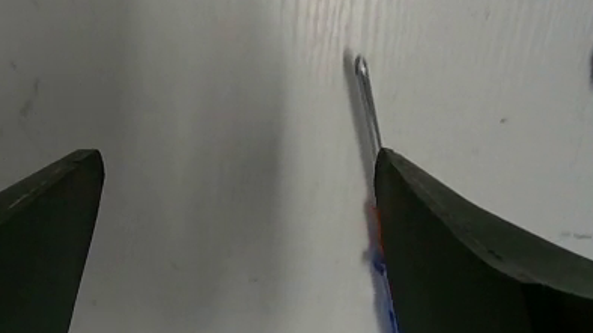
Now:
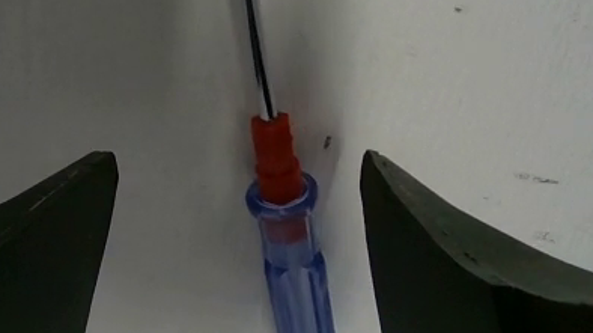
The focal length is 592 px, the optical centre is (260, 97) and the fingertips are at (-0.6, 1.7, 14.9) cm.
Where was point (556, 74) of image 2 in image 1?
[576, 157]
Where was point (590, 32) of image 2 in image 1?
out of view
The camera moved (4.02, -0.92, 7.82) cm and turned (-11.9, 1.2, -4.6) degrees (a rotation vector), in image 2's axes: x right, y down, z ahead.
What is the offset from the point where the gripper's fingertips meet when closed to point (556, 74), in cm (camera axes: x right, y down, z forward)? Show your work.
In image 1: (576, 157)
Lens distortion: small, but there's too little parallax to triangulate reliably
Depth ≈ 16.5 cm
Right of the camera = (x - centre x) · depth / focal length = (556 - 260) · 16.5 / 592 = 8.2 cm
Down from the camera = (y - centre y) · depth / focal length = (74 - 97) · 16.5 / 592 = -0.6 cm
From the fingertips = (right, down, depth) - fingertips = (8.2, -0.6, 16.5) - (-0.6, 1.7, 14.9) = (8.8, -2.3, 1.6) cm
If I closed now, would that point be between the fingertips? no
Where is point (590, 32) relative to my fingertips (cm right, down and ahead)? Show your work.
In image 1: out of view, so can't triangulate
Depth ≈ 16.0 cm
Right of the camera = (x - centre x) · depth / focal length = (590 - 260) · 16.0 / 592 = 8.9 cm
Down from the camera = (y - centre y) · depth / focal length = (32 - 97) · 16.0 / 592 = -1.8 cm
From the fingertips = (right, down, depth) - fingertips = (8.9, -1.8, 16.0) - (-0.6, 1.7, 14.9) = (9.5, -3.5, 1.1) cm
If I closed now, would that point be between the fingertips? no
